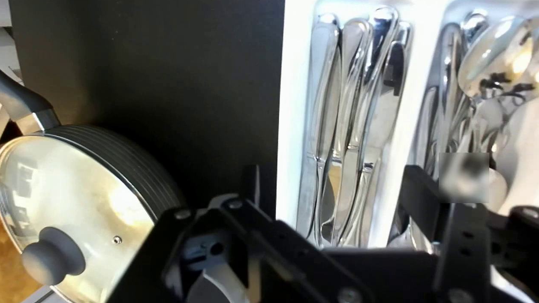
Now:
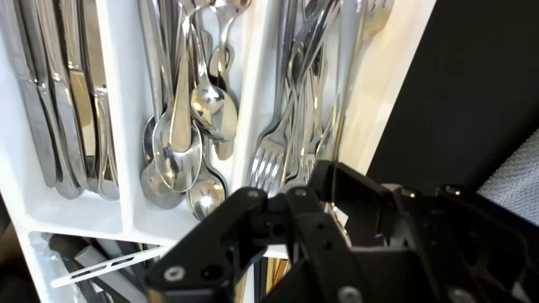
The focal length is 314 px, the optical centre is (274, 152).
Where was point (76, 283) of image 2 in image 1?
out of view
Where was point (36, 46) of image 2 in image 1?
[326, 132]
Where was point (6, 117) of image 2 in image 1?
[293, 185]
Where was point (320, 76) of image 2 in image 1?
out of view
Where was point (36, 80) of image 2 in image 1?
[317, 157]
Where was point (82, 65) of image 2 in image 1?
[360, 146]
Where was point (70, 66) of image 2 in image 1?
[349, 147]
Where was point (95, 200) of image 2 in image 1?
hidden
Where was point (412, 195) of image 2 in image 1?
on the gripper
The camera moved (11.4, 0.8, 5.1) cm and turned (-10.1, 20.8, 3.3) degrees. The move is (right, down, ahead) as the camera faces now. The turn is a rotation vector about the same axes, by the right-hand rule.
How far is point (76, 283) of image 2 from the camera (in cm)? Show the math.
Match in image 1: out of view, so can't triangulate
Depth ≈ 35.0 cm
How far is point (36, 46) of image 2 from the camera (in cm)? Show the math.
Match in image 1: (326, 132)
Lens distortion: small
Corrected for the turn = (326, 132) rotated by (10.1, -20.8, -3.3) degrees = (207, 75)
Disparity in x = 207 - 36 = 171 px
Pixels from centre = 207 - 274 = -67 px
Depth = (focal length * move right - pixels from centre * move ahead) / disparity = (314 * 11.4 - (-67) * 5.1) / 171 = (3579.6 - (-341.7)) / 171 = 3921.3 / 171 = 22.9 cm
